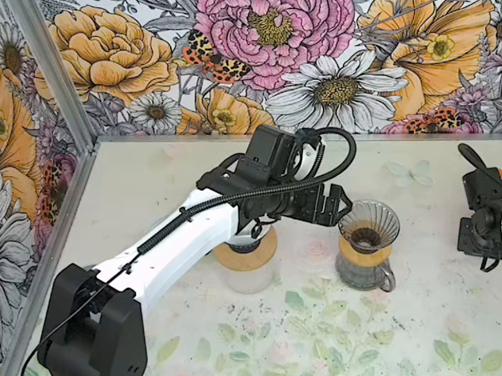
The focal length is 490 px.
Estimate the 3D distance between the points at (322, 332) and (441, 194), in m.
0.433
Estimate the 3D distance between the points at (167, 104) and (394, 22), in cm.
57.6
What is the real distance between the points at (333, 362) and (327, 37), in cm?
66.3
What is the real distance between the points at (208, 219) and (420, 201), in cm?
66.3
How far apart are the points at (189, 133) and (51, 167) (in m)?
0.333
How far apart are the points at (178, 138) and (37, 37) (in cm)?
39.7
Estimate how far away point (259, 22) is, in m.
1.034
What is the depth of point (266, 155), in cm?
66.9
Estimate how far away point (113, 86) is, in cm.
116.1
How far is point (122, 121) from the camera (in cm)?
123.8
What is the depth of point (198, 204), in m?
0.579
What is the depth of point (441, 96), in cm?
118.6
